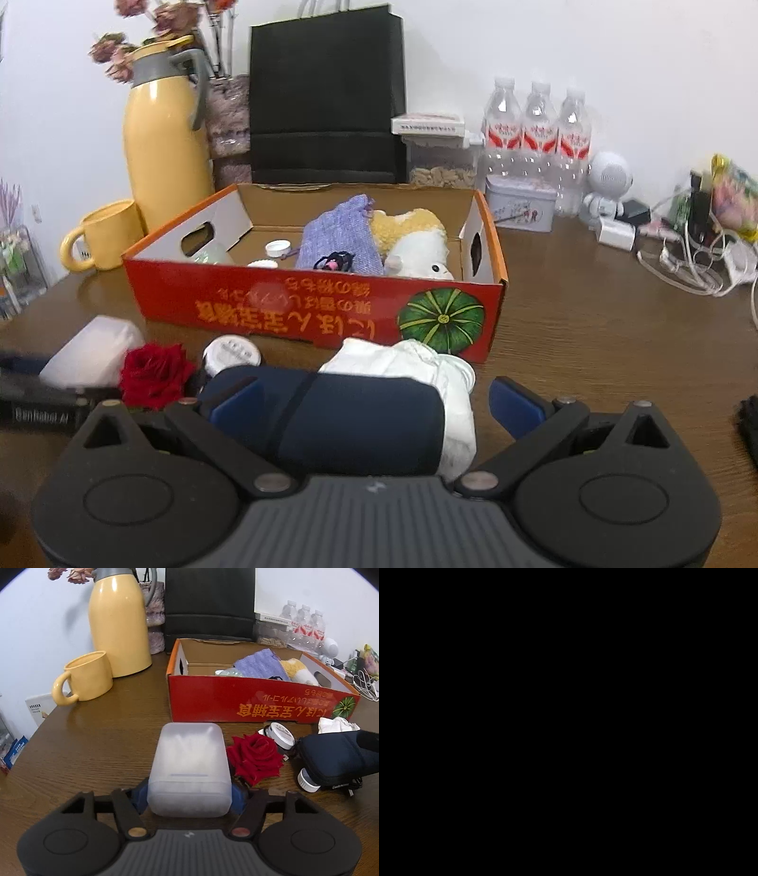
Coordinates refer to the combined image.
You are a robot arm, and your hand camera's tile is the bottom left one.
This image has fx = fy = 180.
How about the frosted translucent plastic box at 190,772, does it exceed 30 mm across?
Yes
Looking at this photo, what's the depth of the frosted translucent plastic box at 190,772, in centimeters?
11.8 cm
